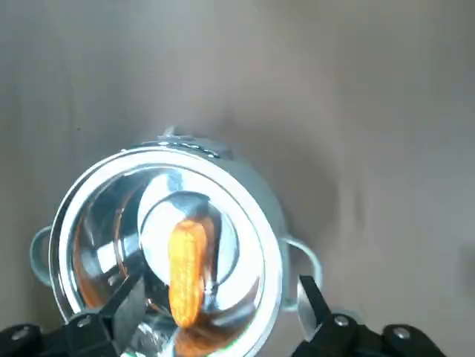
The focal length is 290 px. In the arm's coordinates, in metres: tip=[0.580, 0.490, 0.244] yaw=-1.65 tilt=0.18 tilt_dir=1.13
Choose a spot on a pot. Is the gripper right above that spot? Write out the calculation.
Pot: at (274, 246)
Spot straight below the gripper: (262, 210)
Error right in the image: about 0.023 m
Error up in the image: about -0.009 m
Image right, in the arm's axes = (cos(yaw), sin(yaw)) = (cos(-1.65), sin(-1.65)) = (-0.079, -0.997)
Image up, in the arm's axes = (-sin(yaw), cos(yaw)) = (0.997, -0.079)
Move = error right * image right + error up * image up = 0.023 * (-0.079, -0.997) + (-0.009) * (0.997, -0.079) = (-0.011, -0.022) m
Goal = tip + move = (0.580, 0.490) + (-0.011, -0.022) = (0.569, 0.468) m
Length of the move = sqrt((-0.011)^2 + (-0.022)^2) = 0.025 m
Lined up (within 0.02 m)? 0.025 >= 0.02, so no
